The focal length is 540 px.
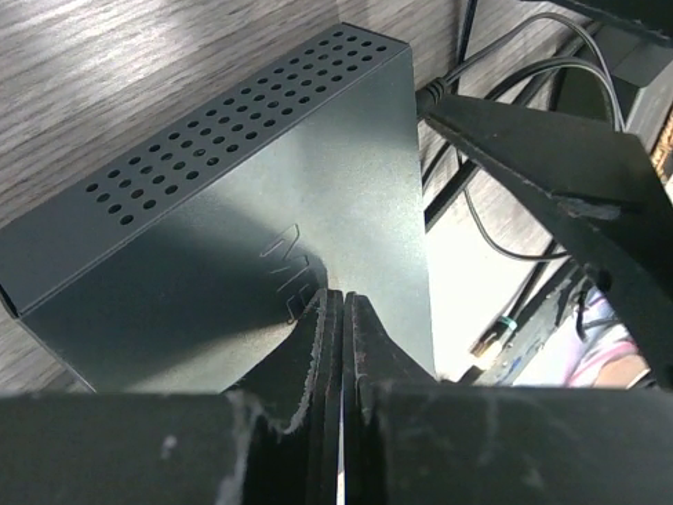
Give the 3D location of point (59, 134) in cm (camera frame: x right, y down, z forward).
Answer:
(-5.3, -2.2, 10.3)

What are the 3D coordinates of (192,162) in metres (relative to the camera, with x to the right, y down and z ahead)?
(-0.029, -0.018, 0.108)

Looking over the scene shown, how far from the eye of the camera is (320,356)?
94 mm

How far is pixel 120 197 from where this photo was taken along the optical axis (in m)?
0.10

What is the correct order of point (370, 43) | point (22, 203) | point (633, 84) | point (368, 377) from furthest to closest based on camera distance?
point (633, 84) → point (370, 43) → point (22, 203) → point (368, 377)

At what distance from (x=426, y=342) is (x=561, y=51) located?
0.15m

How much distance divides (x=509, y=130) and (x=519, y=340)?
1.177 feet

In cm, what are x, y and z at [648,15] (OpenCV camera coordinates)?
(6.8, -5.2, 11.4)

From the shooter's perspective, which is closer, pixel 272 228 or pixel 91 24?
pixel 91 24

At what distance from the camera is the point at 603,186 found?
0.16m

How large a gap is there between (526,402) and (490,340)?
0.39 meters

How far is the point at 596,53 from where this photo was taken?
0.21 m

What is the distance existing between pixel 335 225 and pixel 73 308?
0.209ft

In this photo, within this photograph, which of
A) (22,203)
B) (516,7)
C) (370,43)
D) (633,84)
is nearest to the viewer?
(22,203)

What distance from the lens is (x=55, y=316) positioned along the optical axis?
0.09 m

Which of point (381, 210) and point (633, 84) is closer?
point (381, 210)

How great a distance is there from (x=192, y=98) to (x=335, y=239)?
0.05 meters

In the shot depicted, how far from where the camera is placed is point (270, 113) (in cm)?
11.5

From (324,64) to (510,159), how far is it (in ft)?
0.23

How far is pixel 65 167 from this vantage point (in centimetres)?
10.7

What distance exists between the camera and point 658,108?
269 millimetres

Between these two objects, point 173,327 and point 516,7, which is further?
point 516,7

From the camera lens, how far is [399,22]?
0.16 m
